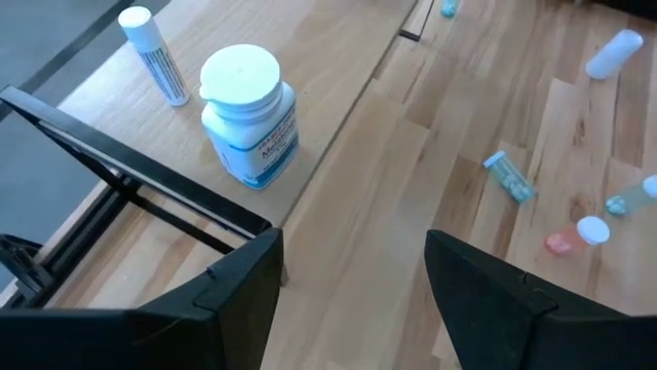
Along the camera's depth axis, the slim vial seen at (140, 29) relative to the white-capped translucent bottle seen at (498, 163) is closer.
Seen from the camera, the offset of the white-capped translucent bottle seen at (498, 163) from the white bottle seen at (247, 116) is 0.24 m to the right, 0.01 m down and 0.23 m forward.
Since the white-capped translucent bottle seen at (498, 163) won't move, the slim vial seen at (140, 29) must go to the right in the image to meet it.
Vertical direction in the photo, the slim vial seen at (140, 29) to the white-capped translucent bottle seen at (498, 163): down.
